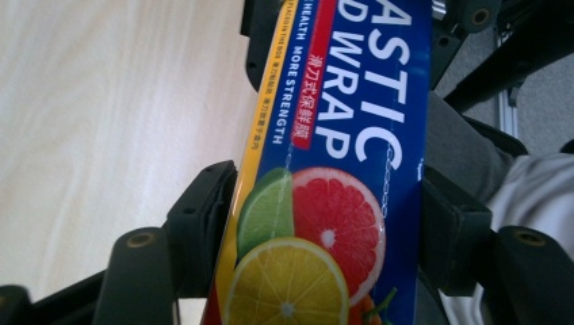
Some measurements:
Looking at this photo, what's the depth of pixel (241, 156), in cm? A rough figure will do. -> In this image, the depth of pixel (241, 156) is roughly 21 centimetres.
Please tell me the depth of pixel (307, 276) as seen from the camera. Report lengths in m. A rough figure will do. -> The camera is separated from pixel (307, 276) by 0.07 metres.
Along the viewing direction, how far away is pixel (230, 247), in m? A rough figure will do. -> Pixel (230, 247) appears at a camera distance of 0.07 metres.
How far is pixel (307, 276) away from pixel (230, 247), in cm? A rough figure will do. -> The segment joining pixel (307, 276) and pixel (230, 247) has a length of 2 centimetres.
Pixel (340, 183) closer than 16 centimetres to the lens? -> Yes
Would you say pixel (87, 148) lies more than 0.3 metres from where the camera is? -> No
